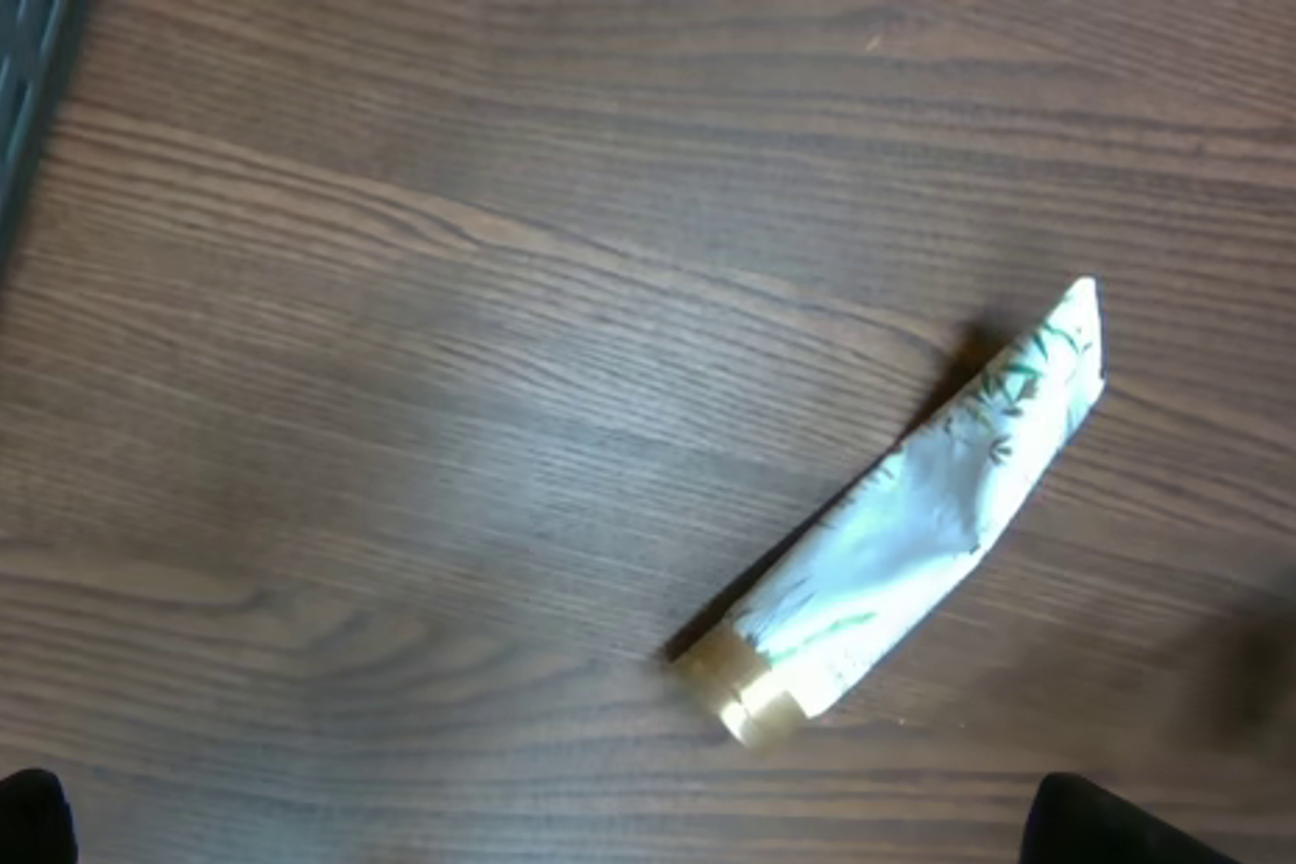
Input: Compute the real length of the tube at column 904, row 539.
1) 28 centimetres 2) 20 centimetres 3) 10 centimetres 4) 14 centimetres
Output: 2
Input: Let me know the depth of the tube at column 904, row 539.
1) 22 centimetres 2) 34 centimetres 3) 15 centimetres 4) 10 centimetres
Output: 2
